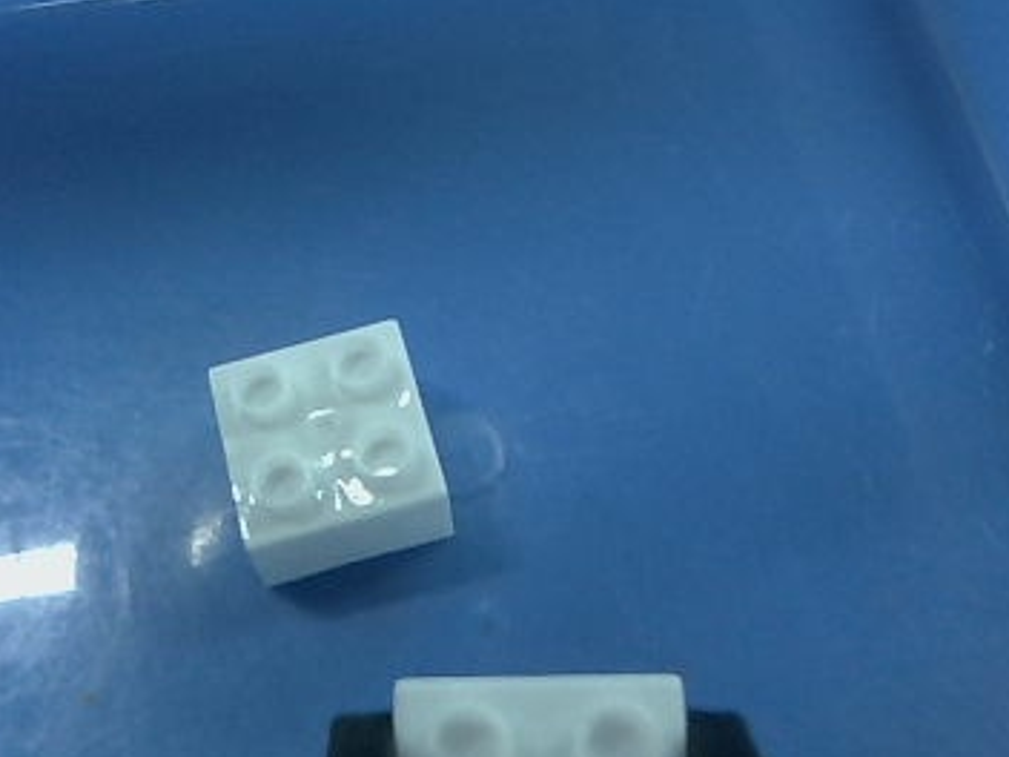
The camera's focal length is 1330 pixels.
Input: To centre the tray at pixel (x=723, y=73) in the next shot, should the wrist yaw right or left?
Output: right
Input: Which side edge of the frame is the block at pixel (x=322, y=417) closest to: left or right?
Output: left
